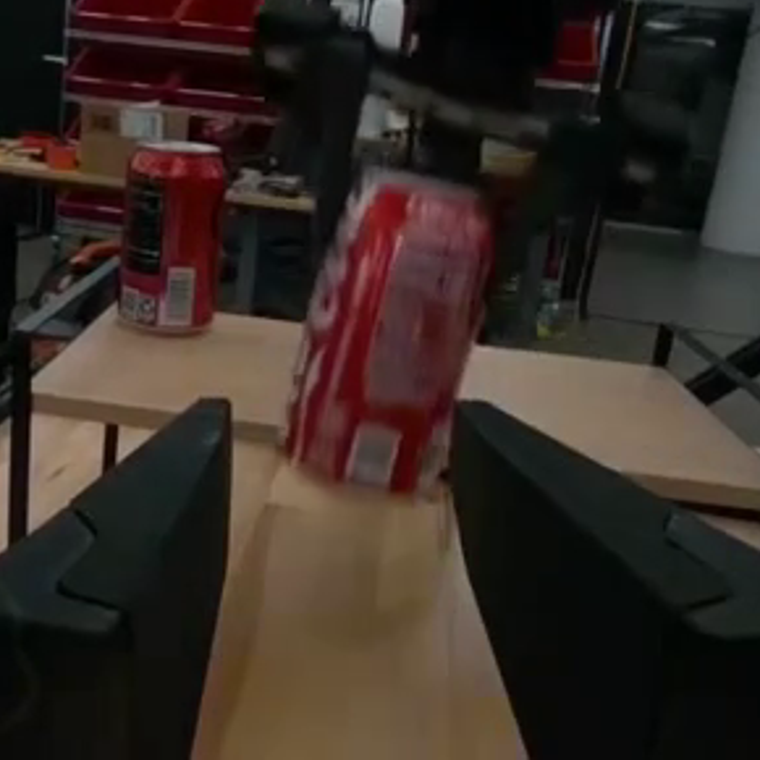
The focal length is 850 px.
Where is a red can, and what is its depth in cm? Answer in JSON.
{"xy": [402, 279], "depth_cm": 31.0}
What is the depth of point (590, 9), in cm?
31.7
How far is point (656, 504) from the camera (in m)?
0.075
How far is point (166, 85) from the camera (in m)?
3.575
